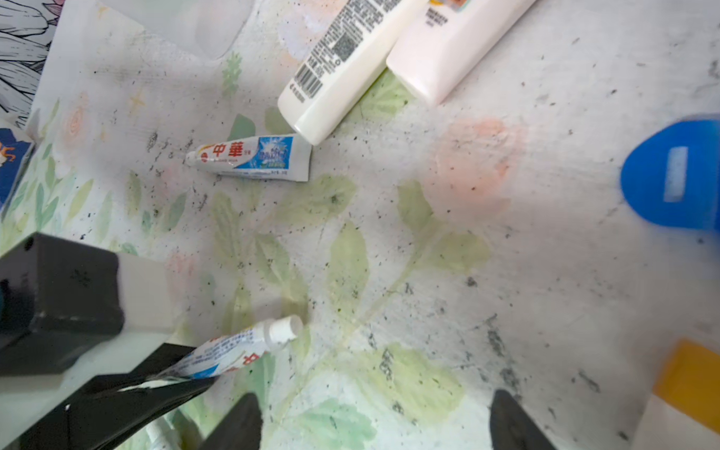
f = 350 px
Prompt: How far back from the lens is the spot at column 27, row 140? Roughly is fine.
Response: 48 cm

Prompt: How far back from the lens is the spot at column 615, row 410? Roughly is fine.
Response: 12 cm

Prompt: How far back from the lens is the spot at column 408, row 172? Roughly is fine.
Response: 18 cm

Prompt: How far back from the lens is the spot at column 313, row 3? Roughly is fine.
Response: 23 cm

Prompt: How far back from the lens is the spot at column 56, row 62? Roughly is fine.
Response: 50 cm

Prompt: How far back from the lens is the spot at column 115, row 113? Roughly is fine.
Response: 37 cm

